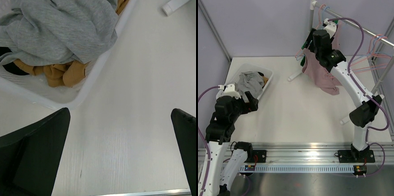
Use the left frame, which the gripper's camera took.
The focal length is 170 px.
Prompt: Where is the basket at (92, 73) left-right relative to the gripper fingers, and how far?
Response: 5.1 cm left

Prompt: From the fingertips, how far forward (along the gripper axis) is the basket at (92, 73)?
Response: 12.6 cm

